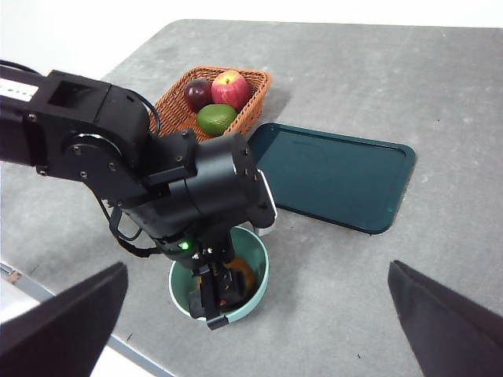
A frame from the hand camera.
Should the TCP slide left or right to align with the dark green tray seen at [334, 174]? To line up with the dark green tray, the gripper must shift right.
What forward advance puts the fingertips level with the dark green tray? Moving straight along its axis, the tool tip reaches the level of the dark green tray after 397 mm.
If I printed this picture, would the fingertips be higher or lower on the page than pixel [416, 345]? The fingertips are higher in the picture.
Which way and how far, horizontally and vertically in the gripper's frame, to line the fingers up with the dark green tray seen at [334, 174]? The in-plane displacement from the gripper axis to the dark green tray seen at [334, 174] amounts to 115 mm right and 102 mm down.
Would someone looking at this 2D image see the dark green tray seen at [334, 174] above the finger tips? Yes.
